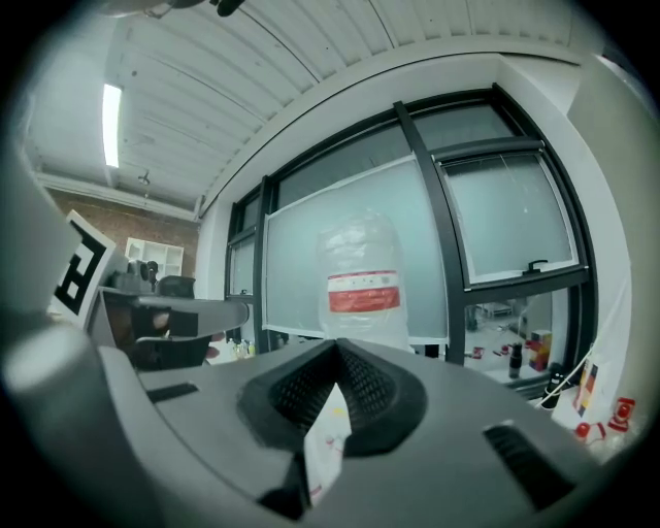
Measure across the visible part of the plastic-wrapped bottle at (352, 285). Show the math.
Physical size ≈ 22.3 cm
Opposite edges: (321, 289), (402, 280)
Size in pixels = sqrt((402 - 321)^2 + (289 - 280)^2) = 81 px
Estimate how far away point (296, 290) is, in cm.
129.1
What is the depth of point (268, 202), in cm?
171.9
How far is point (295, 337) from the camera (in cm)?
133.4
